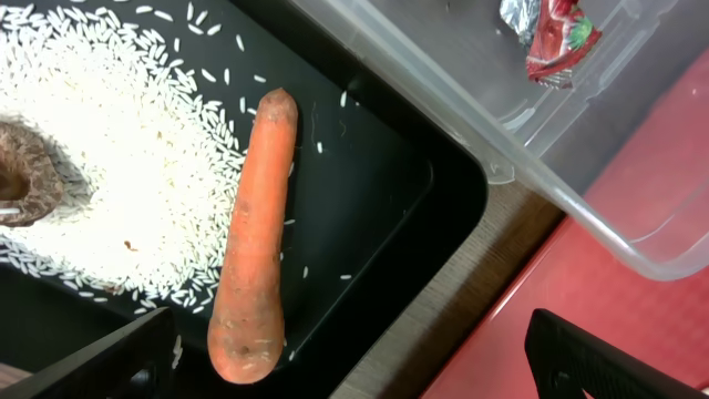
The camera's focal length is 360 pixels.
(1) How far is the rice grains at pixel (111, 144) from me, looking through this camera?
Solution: 16.2 centimetres
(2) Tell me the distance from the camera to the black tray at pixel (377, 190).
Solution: 19.5 centimetres
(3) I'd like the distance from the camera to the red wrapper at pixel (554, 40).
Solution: 15.8 centimetres
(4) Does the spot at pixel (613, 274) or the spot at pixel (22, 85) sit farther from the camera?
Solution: the spot at pixel (613, 274)
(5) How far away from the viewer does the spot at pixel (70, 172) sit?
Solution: 16.2 centimetres
